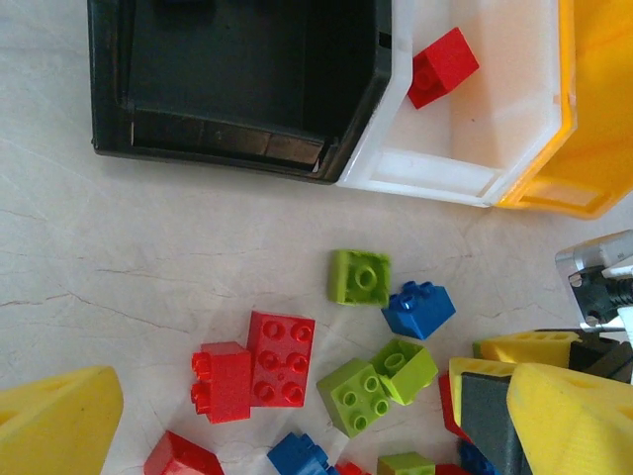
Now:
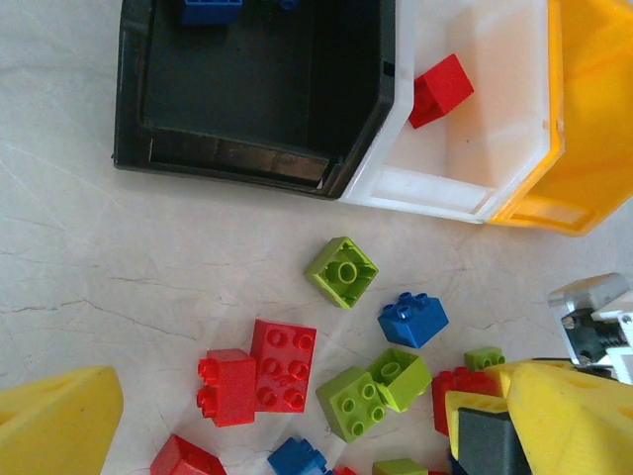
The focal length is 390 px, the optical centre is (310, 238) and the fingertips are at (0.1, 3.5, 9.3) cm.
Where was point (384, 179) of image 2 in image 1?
[383, 161]
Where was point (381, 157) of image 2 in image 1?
[379, 137]
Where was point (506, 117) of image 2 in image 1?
[514, 92]
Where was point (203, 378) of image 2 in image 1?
[196, 372]
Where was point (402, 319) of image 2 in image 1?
[406, 309]
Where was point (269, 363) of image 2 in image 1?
[265, 356]
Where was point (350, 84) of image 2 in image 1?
[345, 60]
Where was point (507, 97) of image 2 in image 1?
[515, 71]
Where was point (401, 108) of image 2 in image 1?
[398, 83]
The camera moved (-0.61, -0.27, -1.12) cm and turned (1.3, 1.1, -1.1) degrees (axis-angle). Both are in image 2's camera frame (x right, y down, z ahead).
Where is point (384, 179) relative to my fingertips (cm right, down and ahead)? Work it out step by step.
In image 1: (383, 161)
Lens distortion: small
With the camera's turn undone = (383, 161) rotated by (-1.3, -1.1, 1.1) degrees = (376, 172)
Parallax in x = 376 − 384 = -8 px, too small to triangulate
Depth ≈ 22.8 cm
Right of the camera = (x − centre x) × depth ÷ focal length = (384 − 310) × 22.8 ÷ 390 = 4.3 cm
Down from the camera = (y − centre y) × depth ÷ focal length = (179 − 238) × 22.8 ÷ 390 = -3.4 cm
Offset = (right, down, depth) − fingertips = (4.3, -3.4, 22.8) − (0.1, 3.5, 9.3) = (4.2, -6.9, 13.5) cm
Is that point where the fingertips would close? no
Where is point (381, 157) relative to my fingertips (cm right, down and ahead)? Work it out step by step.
In image 1: (379, 137)
Lens distortion: small
With the camera's turn undone = (379, 137) rotated by (-1.3, -1.1, 1.1) degrees = (373, 148)
Parallax in y = 148 − 157 = -9 px, too small to triangulate
Depth ≈ 21.4 cm
Right of the camera = (x − centre x) × depth ÷ focal length = (381 − 310) × 21.4 ÷ 390 = 3.9 cm
Down from the camera = (y − centre y) × depth ÷ focal length = (157 − 238) × 21.4 ÷ 390 = -4.4 cm
Offset = (right, down, depth) − fingertips = (3.9, -4.4, 21.4) − (0.1, 3.5, 9.3) = (3.8, -7.9, 12.1) cm
Is that point where the fingertips would close? no
